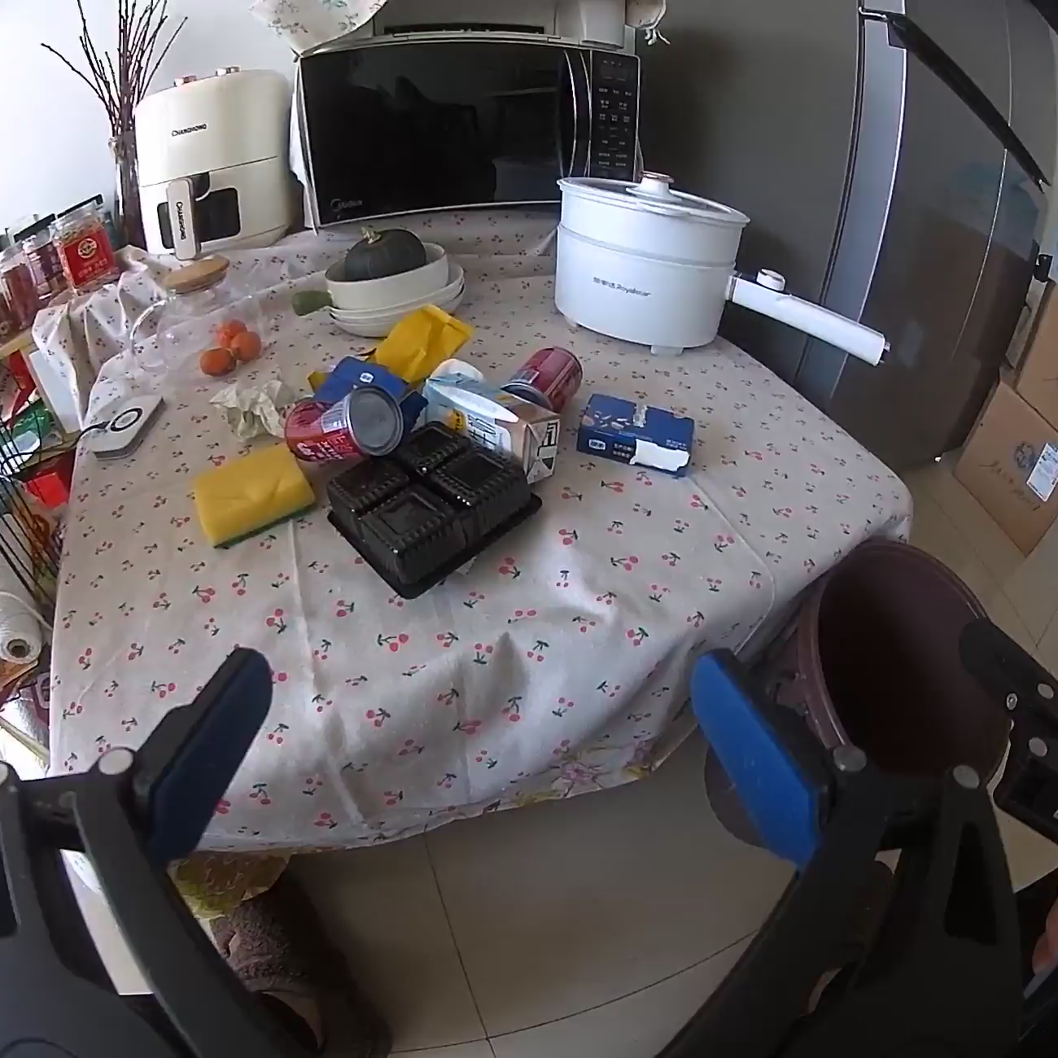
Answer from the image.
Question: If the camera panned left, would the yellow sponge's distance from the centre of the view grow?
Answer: no

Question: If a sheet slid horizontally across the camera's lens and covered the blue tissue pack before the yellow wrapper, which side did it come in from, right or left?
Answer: right

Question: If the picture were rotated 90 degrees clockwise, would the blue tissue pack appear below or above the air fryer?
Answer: below

